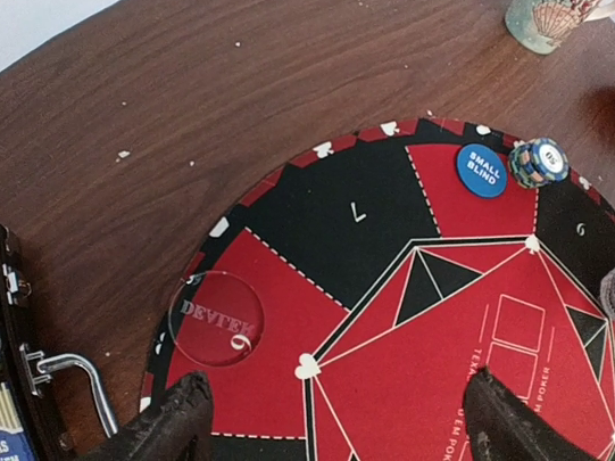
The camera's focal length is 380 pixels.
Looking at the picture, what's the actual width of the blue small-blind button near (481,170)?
It's about 5.0 centimetres across.
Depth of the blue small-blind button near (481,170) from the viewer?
Depth: 30.0 centimetres.
